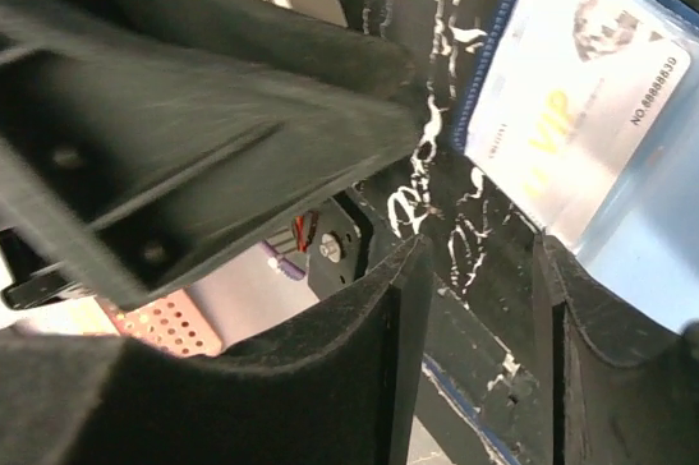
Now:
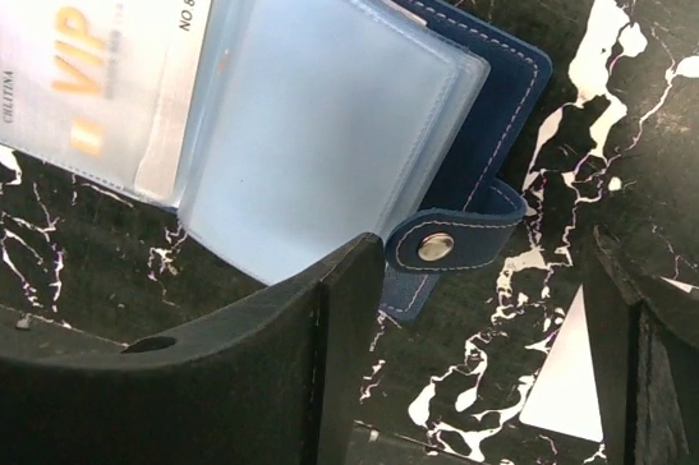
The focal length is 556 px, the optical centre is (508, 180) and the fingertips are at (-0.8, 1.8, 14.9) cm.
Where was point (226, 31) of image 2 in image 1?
[668, 132]
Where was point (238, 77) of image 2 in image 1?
[664, 173]
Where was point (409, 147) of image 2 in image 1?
out of view
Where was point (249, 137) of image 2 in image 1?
[655, 221]
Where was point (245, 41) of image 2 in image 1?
[682, 146]
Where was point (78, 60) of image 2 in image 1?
[551, 128]
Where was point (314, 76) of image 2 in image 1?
out of view
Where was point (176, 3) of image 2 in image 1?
[636, 102]
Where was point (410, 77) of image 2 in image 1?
out of view
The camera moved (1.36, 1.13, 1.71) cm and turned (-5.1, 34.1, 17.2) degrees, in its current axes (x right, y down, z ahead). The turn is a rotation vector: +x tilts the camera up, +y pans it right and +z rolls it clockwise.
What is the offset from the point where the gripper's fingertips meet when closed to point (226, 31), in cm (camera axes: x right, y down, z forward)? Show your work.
Same point in image 1: (668, 132)
Lens distortion: small
Corrected for the turn = (668, 132) rotated by (5.1, -34.1, -17.2) degrees = (301, 84)
Disparity in x = 301 - 226 = 75 px
Pixels from centre = 301 - 508 = -207 px
Depth = (focal length * move right - pixels from centre * move ahead) / disparity = (556 * 1.36 - (-207) * 1.71) / 75 = (756.16 - (-353.97)) / 75 = 1110.13 / 75 = 14.8 cm
Right of the camera = (x - centre x) * depth / focal length = (226 - 508) * 14.8 / 556 = -7.5 cm
Down from the camera = (y - centre y) * depth / focal length = (31 - 180) * 14.8 / 556 = -4.0 cm
From the fingertips = (right, down, depth) - fingertips = (-7.5, -4.0, 14.8) - (-0.8, 1.8, 14.9) = (-6.7, -5.8, -0.1) cm
Between the fingers? no
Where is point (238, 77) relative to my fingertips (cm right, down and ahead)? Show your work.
Same point in image 1: (664, 173)
Lens distortion: small
Corrected for the turn = (664, 173) rotated by (5.1, -34.1, -17.2) degrees = (310, 127)
Disparity in x = 310 - 238 = 72 px
Pixels from centre = 310 - 508 = -198 px
Depth = (focal length * move right - pixels from centre * move ahead) / disparity = (556 * 1.36 - (-198) * 1.71) / 72 = (756.16 - (-338.58)) / 72 = 1094.74 / 72 = 15.2 cm
Right of the camera = (x - centre x) * depth / focal length = (238 - 508) * 15.2 / 556 = -7.4 cm
Down from the camera = (y - centre y) * depth / focal length = (77 - 180) * 15.2 / 556 = -2.8 cm
From the fingertips = (right, down, depth) - fingertips = (-7.4, -2.8, 15.2) - (-0.8, 1.8, 14.9) = (-6.6, -4.6, 0.3) cm
Between the fingers? no
